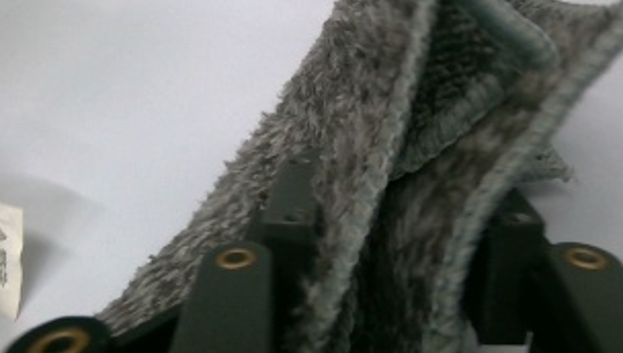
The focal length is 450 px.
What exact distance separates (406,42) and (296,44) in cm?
8.4

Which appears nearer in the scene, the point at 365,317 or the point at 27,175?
the point at 365,317

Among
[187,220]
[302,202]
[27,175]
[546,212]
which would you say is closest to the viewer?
[302,202]

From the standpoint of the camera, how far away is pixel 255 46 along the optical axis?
0.157 meters

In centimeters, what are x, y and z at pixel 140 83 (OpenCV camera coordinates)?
(-6.2, -3.4, 16.8)

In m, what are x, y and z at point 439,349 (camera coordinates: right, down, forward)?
(0.021, 0.028, 0.073)

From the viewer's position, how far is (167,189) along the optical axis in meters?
0.144

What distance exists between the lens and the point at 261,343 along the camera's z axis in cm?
5.3

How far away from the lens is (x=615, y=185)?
0.347ft

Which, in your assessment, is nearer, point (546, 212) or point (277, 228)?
point (277, 228)

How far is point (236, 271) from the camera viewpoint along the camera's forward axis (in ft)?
0.225

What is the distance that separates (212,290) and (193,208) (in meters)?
0.075

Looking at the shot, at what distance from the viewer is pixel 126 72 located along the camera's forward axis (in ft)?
0.564

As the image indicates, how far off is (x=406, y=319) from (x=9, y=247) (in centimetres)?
12.8

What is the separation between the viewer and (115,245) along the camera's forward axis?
5.55 inches

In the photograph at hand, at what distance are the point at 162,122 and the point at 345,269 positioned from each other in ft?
0.352

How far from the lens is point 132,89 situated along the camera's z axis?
0.168m
